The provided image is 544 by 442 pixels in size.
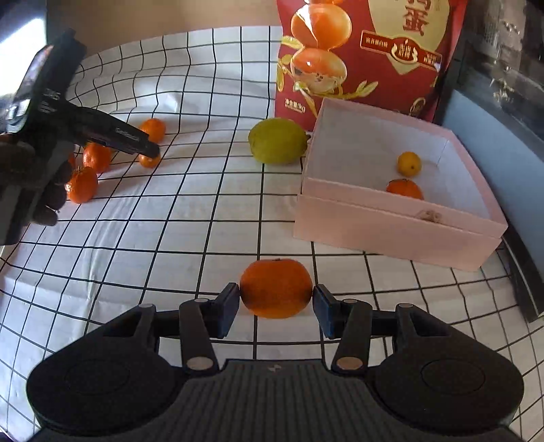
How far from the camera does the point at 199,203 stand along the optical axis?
25.8 centimetres

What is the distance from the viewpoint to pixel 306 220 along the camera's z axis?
0.208 meters

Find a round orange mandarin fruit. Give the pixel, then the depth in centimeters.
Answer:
[275, 288], 11.9 centimeters

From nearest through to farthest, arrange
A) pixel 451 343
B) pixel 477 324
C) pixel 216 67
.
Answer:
pixel 451 343
pixel 477 324
pixel 216 67

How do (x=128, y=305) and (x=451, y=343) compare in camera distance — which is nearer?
(x=451, y=343)

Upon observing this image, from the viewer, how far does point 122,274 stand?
0.195m

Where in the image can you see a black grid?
(203,211)

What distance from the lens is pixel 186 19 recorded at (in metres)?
0.303

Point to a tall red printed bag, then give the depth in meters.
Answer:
(367, 51), 0.253 meters

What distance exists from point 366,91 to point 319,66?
0.071 meters

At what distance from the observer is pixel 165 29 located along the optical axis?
310mm

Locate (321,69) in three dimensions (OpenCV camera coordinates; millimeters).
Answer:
(64, -215, 292)

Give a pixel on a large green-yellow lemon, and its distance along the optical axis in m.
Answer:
(278, 141), 0.269 m

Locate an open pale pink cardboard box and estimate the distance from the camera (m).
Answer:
(390, 231), 0.193 m

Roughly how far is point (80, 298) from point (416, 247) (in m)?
0.305

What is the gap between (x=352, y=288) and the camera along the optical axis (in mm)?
195

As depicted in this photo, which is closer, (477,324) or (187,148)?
(477,324)

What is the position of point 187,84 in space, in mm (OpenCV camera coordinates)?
(-141, -234, 347)

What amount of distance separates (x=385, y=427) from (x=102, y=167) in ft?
1.262

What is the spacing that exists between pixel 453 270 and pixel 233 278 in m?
0.211

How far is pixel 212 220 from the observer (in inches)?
9.52

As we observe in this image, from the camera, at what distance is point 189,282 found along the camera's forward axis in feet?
0.641
